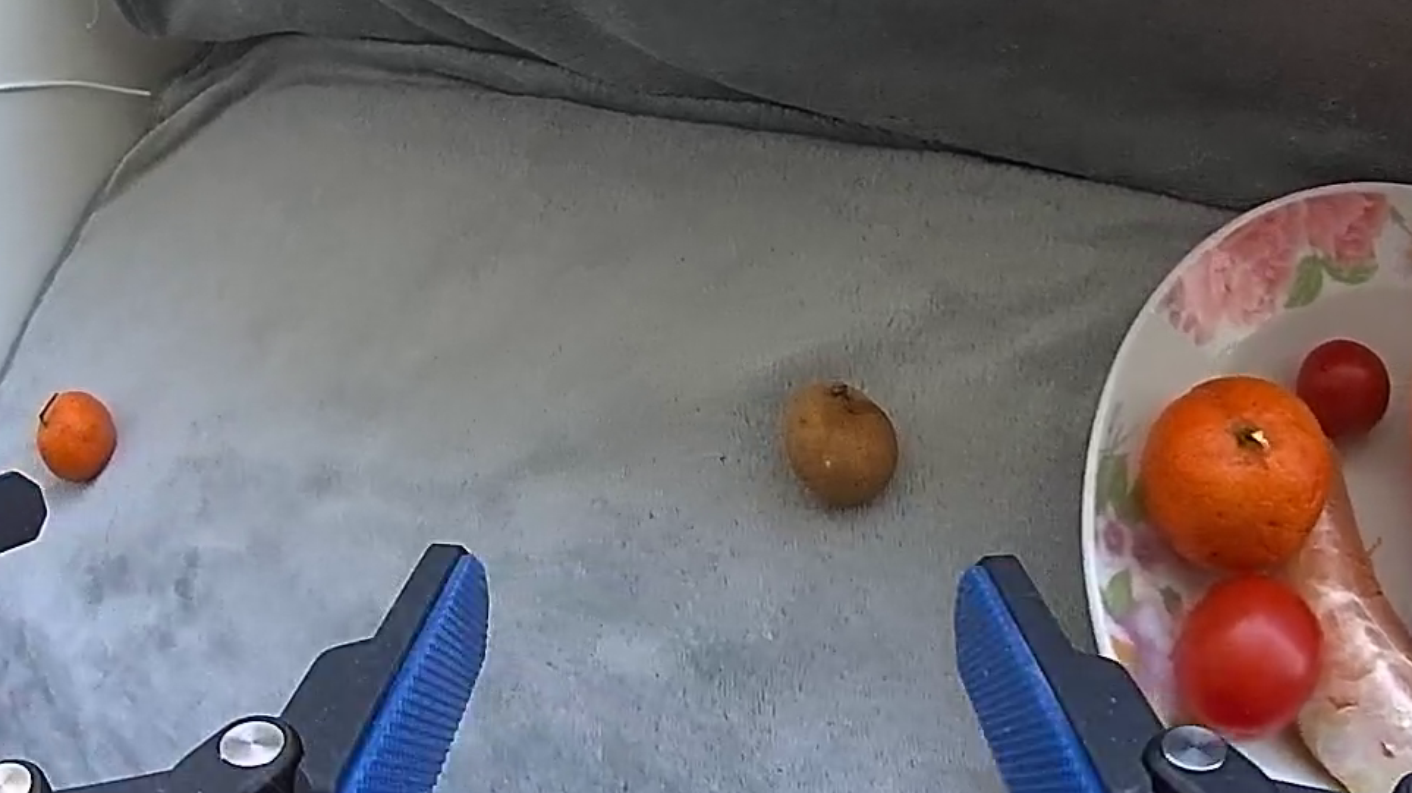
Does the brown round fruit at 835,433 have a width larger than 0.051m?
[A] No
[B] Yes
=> A
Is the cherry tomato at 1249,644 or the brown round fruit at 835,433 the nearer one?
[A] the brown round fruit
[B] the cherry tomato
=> B
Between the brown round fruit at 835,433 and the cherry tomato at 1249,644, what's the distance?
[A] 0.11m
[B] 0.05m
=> A
